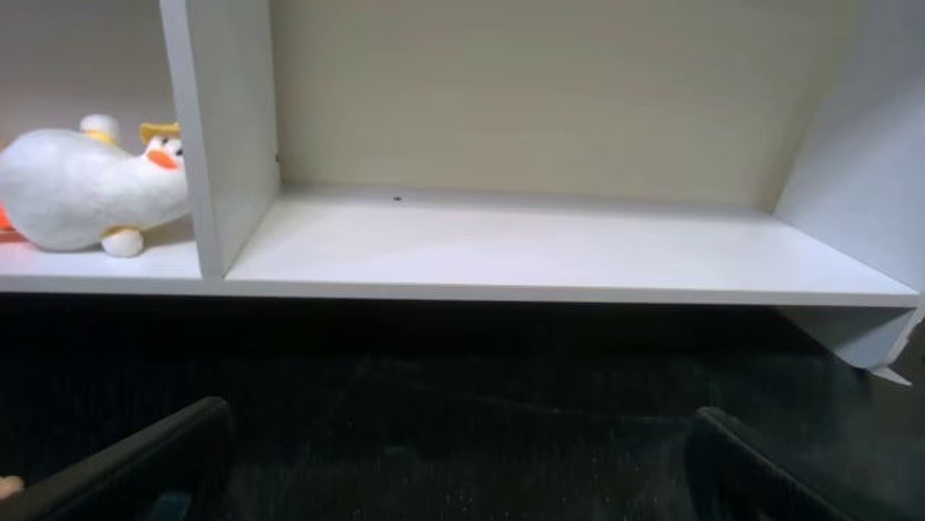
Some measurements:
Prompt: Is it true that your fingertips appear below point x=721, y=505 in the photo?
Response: No

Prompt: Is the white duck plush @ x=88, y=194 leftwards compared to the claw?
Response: Yes

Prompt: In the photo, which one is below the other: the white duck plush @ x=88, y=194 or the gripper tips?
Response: The gripper tips

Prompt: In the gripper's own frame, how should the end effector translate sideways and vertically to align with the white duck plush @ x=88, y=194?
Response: Left: 9.1 inches, then down: 0.9 inches

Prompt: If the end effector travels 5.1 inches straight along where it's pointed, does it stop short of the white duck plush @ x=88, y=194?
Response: Yes

